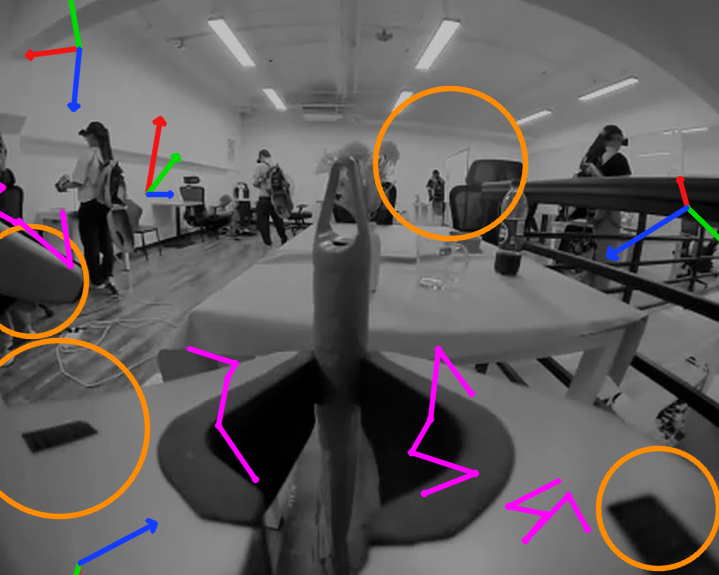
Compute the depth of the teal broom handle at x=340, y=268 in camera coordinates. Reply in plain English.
By my estimate, the teal broom handle at x=340, y=268 is 0.10 metres from the camera.

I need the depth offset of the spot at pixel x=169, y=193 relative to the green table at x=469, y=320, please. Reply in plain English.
The distance from the camera to the spot at pixel x=169, y=193 exceeds that to the green table at x=469, y=320 by 3.15 metres.

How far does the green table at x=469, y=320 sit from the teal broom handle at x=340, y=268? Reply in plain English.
The Euclidean distance from the teal broom handle at x=340, y=268 to the green table at x=469, y=320 measures 0.35 metres.

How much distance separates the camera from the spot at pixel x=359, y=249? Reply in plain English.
The spot at pixel x=359, y=249 lies at roughly 0.09 metres from the camera.

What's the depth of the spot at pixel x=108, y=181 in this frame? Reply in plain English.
Relative to the camera, the spot at pixel x=108, y=181 sits at a depth of 1.70 metres.

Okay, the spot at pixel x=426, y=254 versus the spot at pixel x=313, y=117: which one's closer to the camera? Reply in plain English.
Comparing how far the spot at pixel x=426, y=254 and the spot at pixel x=313, y=117 are from the camera, the nearer is the spot at pixel x=426, y=254.

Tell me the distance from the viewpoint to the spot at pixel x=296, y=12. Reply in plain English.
From the lens, the spot at pixel x=296, y=12 is about 2.08 metres away.

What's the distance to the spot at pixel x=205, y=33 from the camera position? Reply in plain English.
Relative to the camera, the spot at pixel x=205, y=33 sits at a depth of 2.08 metres.

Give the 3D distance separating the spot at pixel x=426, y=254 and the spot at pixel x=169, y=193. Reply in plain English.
The Euclidean distance from the spot at pixel x=426, y=254 to the spot at pixel x=169, y=193 measures 4.78 metres.

